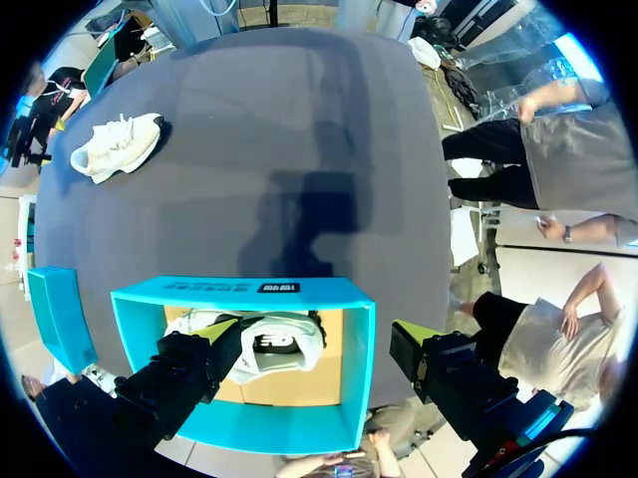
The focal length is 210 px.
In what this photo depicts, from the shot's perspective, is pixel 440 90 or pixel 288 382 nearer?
pixel 288 382

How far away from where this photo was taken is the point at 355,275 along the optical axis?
1.189 ft

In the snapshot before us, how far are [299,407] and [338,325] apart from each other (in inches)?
8.68

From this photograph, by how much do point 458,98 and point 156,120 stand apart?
207.4cm

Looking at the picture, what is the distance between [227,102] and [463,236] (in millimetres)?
1497

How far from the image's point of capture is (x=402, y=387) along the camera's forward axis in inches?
15.08

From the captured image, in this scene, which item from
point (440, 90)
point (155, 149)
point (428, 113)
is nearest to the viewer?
point (155, 149)

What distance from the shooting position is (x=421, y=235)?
37.4cm

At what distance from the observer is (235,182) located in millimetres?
340

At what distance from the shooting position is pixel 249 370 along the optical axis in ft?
0.777

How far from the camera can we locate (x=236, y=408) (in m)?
0.324

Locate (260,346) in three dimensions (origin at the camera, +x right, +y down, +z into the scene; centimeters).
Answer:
(-9.1, 16.5, 30.2)

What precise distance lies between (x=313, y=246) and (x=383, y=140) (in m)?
0.245

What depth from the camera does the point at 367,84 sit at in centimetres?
35.6

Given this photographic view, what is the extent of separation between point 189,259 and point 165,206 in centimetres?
11.8

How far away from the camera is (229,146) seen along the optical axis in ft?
1.104

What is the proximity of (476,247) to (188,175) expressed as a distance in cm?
167.3

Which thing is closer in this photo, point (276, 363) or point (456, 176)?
point (276, 363)

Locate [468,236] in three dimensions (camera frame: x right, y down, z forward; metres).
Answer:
(1.062, -0.050, 1.214)

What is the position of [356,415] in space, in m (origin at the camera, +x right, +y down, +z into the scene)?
(0.061, 0.270, 0.244)

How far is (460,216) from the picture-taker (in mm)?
1200

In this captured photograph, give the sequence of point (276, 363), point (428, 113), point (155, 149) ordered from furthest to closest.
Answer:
1. point (428, 113)
2. point (155, 149)
3. point (276, 363)

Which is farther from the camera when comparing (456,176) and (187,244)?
(456,176)
